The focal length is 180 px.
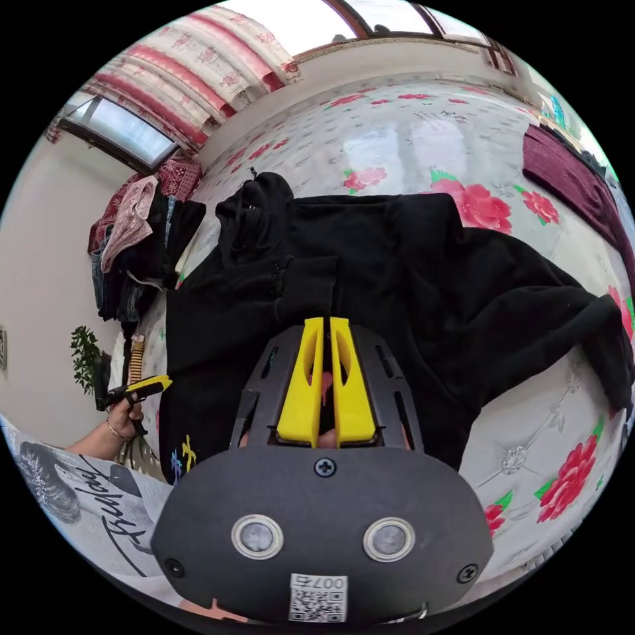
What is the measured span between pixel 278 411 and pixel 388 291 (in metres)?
0.17

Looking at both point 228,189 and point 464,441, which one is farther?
point 228,189

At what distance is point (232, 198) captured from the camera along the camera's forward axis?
17.44 inches

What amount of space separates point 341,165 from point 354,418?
0.46 metres

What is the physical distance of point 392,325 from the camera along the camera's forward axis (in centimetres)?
17.9

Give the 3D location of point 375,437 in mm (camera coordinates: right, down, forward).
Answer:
(21, 41, 58)

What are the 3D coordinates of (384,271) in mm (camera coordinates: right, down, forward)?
(76, -61, 200)

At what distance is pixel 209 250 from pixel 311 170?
14.63 inches

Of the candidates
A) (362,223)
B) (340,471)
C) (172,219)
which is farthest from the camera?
(172,219)

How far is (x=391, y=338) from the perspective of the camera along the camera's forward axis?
0.576ft

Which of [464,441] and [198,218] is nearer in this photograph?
[464,441]

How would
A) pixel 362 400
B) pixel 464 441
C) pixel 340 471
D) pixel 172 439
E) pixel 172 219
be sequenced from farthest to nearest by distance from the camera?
pixel 172 219
pixel 172 439
pixel 464 441
pixel 362 400
pixel 340 471

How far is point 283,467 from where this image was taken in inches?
1.74

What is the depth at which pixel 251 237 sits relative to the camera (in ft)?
1.07

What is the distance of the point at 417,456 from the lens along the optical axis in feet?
0.14

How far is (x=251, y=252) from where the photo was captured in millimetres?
325

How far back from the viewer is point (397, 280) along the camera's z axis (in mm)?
190

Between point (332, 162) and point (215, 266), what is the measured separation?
372mm

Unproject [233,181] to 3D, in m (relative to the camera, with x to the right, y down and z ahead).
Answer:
(-0.385, -0.642, 0.634)

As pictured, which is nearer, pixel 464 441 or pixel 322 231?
pixel 464 441

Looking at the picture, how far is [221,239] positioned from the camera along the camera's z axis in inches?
15.62

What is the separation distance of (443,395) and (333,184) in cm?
38.5

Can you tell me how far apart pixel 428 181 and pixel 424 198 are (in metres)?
0.11
